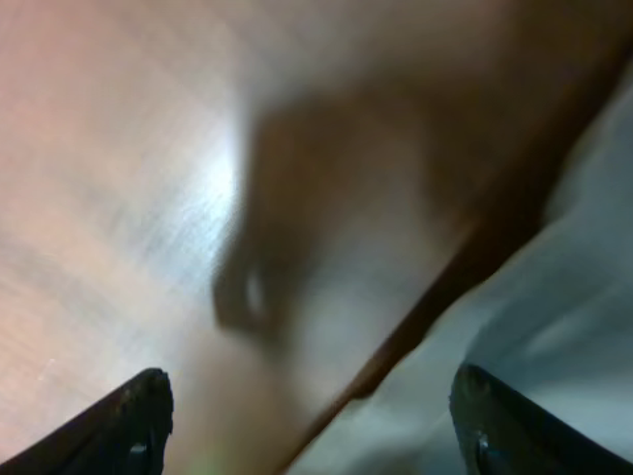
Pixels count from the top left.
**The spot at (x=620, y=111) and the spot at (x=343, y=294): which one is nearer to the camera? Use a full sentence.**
When the spot at (x=620, y=111) and the spot at (x=343, y=294) are compared by distance to the camera, the closer is the spot at (x=620, y=111).

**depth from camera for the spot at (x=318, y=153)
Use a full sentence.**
Along the camera's viewing axis, the spot at (x=318, y=153) is 9.1 cm out.

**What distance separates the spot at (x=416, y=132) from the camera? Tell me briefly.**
The depth of the spot at (x=416, y=132) is 8.7 cm.

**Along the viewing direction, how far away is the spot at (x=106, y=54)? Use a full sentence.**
From where the picture was taken, the spot at (x=106, y=54) is about 8.8 cm away.

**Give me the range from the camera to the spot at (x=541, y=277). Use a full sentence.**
The spot at (x=541, y=277) lies at roughly 9.6 cm from the camera.

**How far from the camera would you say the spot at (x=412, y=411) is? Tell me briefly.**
The scene depth at the spot at (x=412, y=411) is 11.7 cm.

